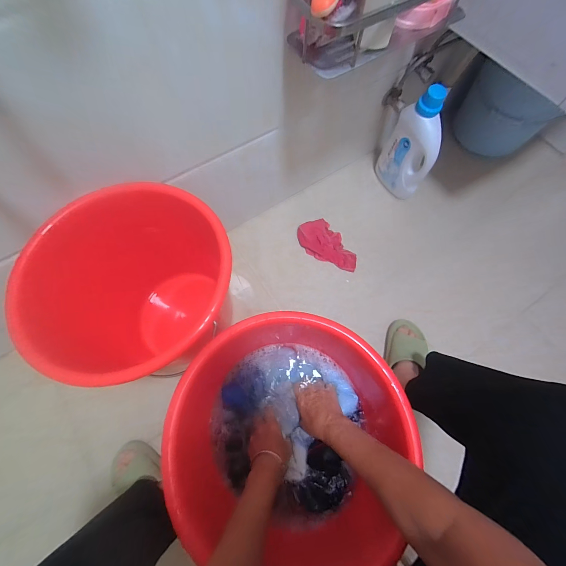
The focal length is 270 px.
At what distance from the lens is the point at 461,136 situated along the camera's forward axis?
101.5 cm

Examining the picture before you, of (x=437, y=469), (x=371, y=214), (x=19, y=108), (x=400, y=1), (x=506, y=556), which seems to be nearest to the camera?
(x=506, y=556)

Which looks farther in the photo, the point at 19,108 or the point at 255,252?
the point at 255,252

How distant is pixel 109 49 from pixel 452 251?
37.11 inches

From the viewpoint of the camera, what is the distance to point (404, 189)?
866 mm

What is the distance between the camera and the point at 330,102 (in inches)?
26.63

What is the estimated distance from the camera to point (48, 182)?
0.447m

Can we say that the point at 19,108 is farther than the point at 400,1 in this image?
No

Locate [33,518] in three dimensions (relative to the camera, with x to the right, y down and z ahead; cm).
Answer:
(-56.2, 53.0, 61.0)

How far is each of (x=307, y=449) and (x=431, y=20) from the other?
80.5cm

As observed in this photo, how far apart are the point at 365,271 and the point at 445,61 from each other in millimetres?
670

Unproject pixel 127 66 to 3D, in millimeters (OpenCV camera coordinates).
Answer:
(-233, -325, 407)

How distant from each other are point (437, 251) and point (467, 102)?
0.562m

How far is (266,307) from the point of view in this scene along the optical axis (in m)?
0.801

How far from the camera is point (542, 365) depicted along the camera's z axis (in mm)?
737

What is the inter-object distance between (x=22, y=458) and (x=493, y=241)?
1428 millimetres

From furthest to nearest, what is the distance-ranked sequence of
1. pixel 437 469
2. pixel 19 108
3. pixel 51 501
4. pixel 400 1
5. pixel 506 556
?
1. pixel 51 501
2. pixel 437 469
3. pixel 400 1
4. pixel 19 108
5. pixel 506 556

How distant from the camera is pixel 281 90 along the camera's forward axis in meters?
0.562

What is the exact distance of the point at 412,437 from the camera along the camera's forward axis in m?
0.379

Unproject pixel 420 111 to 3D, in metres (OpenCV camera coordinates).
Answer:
(0.361, -0.450, 0.710)

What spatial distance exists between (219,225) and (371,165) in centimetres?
71.8

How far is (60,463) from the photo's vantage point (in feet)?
2.155
